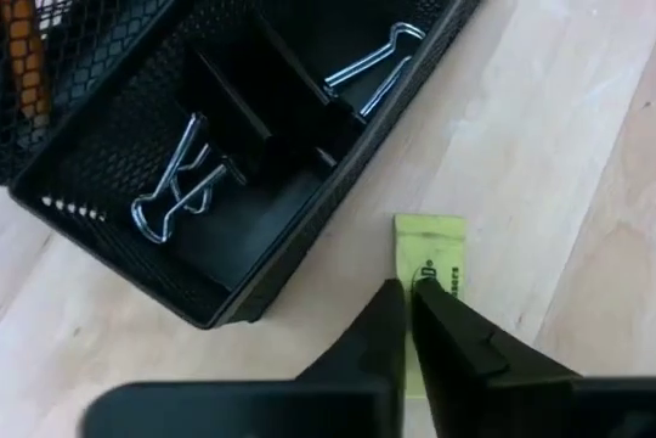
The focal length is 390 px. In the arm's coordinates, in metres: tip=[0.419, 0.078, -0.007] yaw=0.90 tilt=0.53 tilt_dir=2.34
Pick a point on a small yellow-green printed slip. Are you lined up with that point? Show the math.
Small yellow-green printed slip: pixel (430, 248)
Going straight down, the gripper lands at: (406, 292)
Offset right in the image ~ 0.003 m
Offset up in the image ~ 0.010 m
Image right, in the arm's axes = (cos(yaw), sin(yaw)) = (cos(0.90), sin(0.90)) = (0.622, 0.783)
Image up, in the arm's axes = (-sin(yaw), cos(yaw)) = (-0.783, 0.622)
Move = offset right * image right + offset up * image up = 0.003 * (0.622, 0.783) + 0.010 * (-0.783, 0.622) = (-0.006, 0.009) m
Target = tip + move = (0.419, 0.078) + (-0.006, 0.009) = (0.413, 0.087) m
Distance to move = sqrt((-0.006)**2 + 0.009**2) = 0.011 m
Lined up (within 0.02 m)? 0.011 < 0.02, so yes
